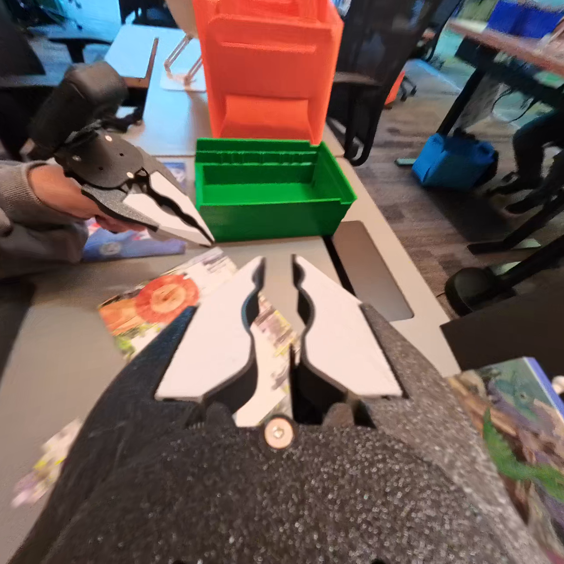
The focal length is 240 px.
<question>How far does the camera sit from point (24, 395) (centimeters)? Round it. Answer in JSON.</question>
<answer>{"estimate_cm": 29}</answer>
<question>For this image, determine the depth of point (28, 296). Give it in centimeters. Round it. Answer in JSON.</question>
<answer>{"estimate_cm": 36}</answer>
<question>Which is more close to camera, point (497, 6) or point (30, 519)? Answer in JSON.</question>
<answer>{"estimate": "point (30, 519)"}</answer>
